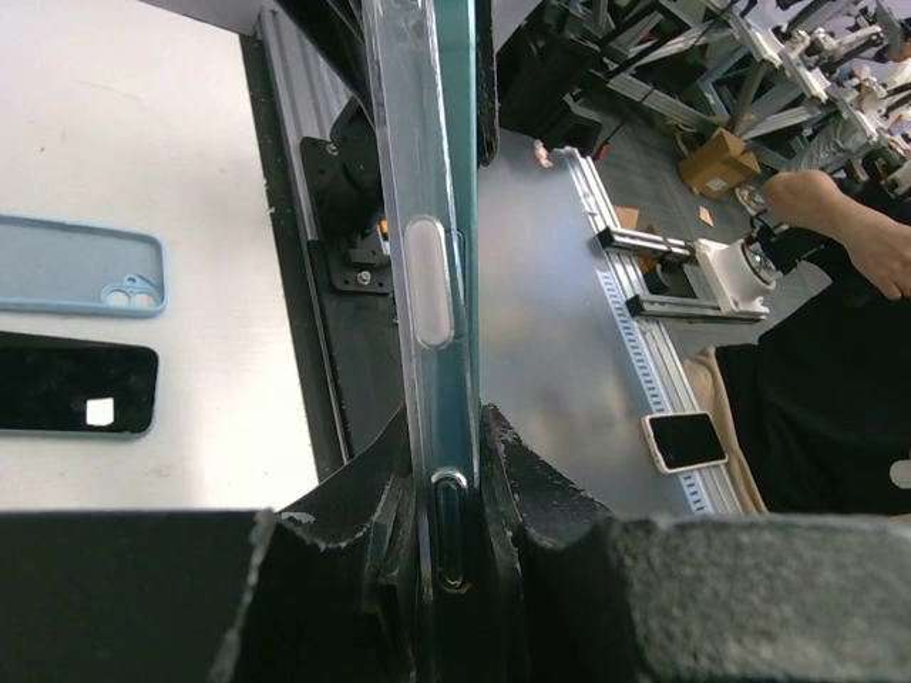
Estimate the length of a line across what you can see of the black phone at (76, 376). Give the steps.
Real size ≈ 6.6 cm
Endpoints: (71, 432), (80, 340)
Size in the image = √((80 − 71)² + (432 − 340)²) = 92 px
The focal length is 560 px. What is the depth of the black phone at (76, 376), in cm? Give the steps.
Distance = focal length × real size ÷ size in the image = 560 × 6.6 ÷ 92 = 40.2 cm
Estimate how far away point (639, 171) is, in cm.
278.9
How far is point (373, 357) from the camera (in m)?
0.538
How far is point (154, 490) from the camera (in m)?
0.386
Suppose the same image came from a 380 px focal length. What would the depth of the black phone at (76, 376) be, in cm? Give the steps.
Distance = focal length × real size ÷ size in the image = 380 × 6.6 ÷ 92 = 27.3 cm
